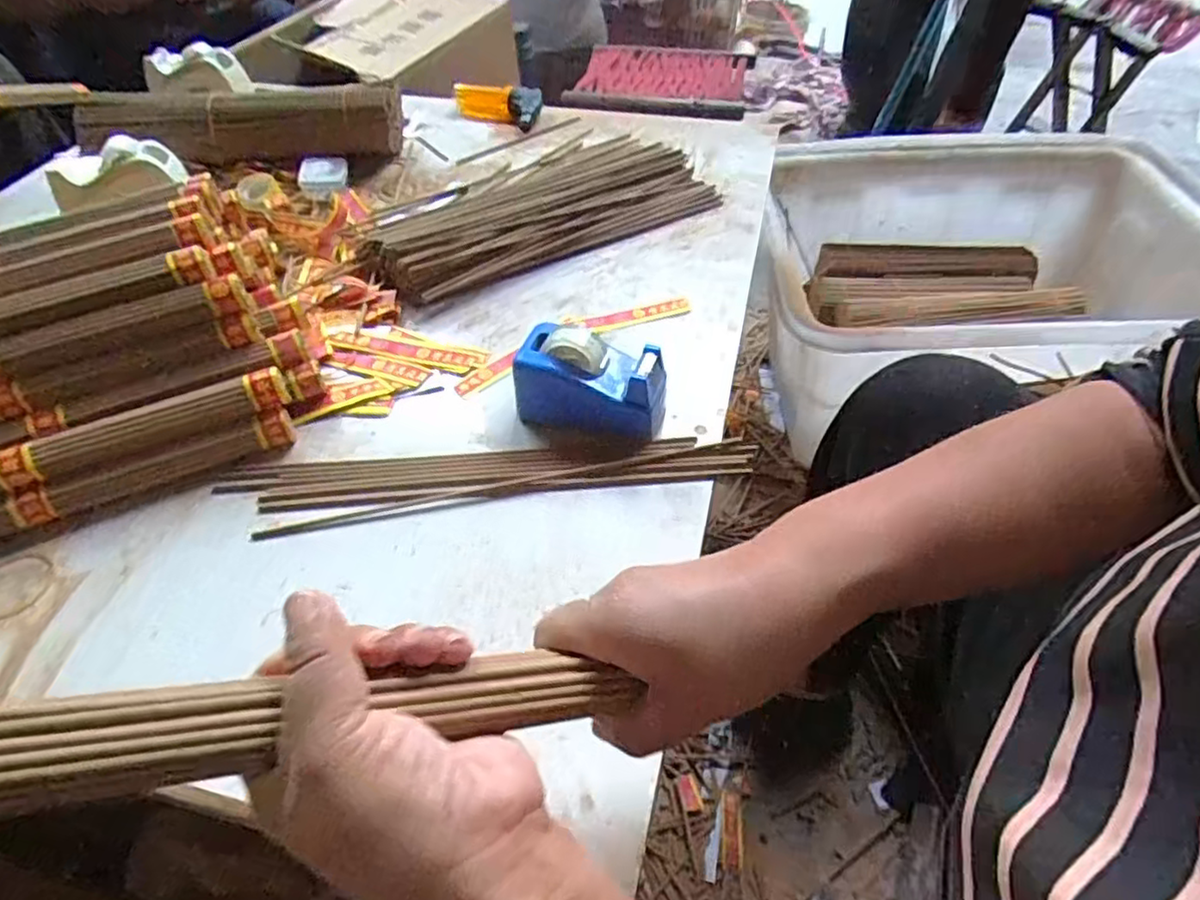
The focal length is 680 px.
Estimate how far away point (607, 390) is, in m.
0.440
